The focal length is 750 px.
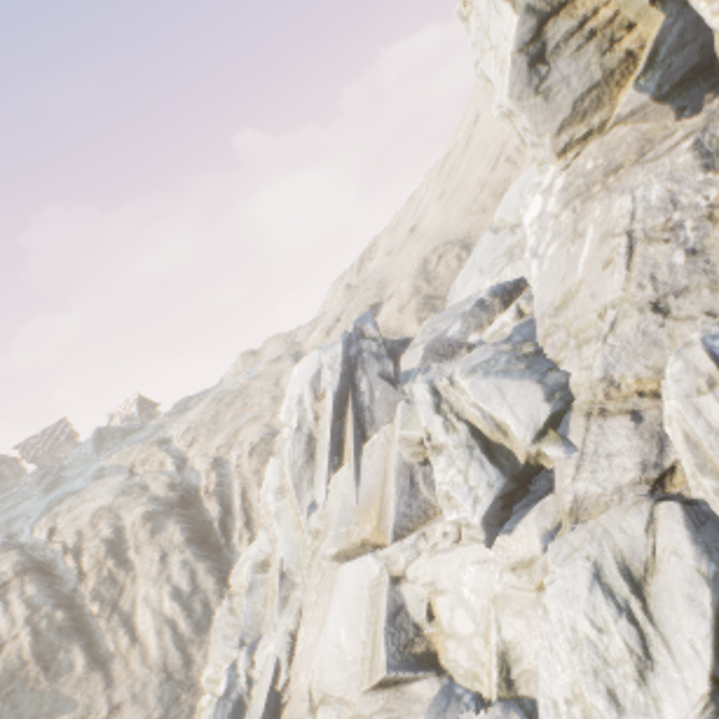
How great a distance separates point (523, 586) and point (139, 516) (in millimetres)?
25938

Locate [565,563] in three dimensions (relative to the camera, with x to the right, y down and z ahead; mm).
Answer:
(4759, 4693, 16317)

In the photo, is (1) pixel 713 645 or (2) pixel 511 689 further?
(2) pixel 511 689

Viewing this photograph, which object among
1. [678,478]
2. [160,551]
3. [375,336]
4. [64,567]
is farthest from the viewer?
[64,567]

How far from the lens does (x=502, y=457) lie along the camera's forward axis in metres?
19.4

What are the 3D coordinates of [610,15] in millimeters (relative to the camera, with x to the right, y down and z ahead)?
(6815, -8952, 21300)

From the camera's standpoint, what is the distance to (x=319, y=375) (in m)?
28.4

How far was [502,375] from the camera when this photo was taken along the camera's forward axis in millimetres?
20117

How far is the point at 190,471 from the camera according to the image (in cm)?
4521

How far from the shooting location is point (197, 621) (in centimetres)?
3057

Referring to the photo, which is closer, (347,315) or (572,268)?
(572,268)

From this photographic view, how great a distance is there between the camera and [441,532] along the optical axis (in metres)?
20.4

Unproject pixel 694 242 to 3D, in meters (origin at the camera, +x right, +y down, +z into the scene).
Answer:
(8.04, -2.74, 17.81)

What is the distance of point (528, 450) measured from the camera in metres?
18.7

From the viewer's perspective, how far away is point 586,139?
75.4 feet

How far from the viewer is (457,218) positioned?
5193cm

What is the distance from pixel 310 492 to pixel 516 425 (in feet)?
33.1

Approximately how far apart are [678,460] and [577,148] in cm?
1117

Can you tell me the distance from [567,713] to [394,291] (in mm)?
36849

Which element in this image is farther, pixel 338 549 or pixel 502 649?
pixel 338 549

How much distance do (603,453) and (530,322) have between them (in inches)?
240

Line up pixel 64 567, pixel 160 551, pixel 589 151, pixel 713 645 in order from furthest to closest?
1. pixel 64 567
2. pixel 160 551
3. pixel 589 151
4. pixel 713 645

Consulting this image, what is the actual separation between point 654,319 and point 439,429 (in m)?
6.46
